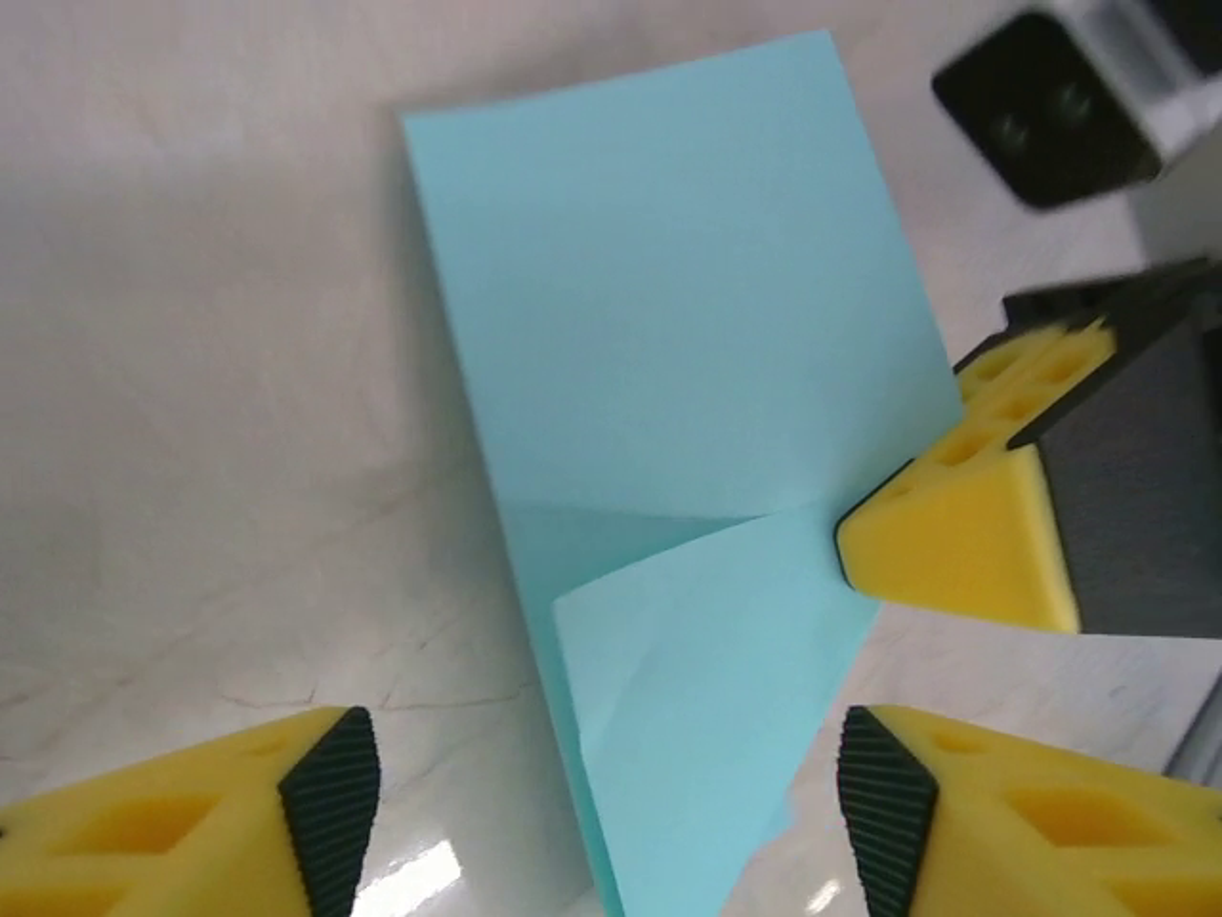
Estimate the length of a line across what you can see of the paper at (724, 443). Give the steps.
Actual size ≈ 14.2 cm
Endpoints: (631, 77), (803, 748)
Size in the image = √((803 − 631)² + (748 − 77)²) = 693 px
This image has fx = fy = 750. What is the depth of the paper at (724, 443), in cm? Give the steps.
Distance = focal length × actual size / size in the image = 750 × 14.2 / 693 = 15.4 cm
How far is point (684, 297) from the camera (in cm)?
14.9
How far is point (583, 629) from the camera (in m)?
0.132
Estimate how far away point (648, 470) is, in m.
0.146
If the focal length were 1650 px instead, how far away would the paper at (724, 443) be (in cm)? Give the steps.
Distance = focal length × actual size / size in the image = 1650 × 14.2 / 693 = 33.8 cm
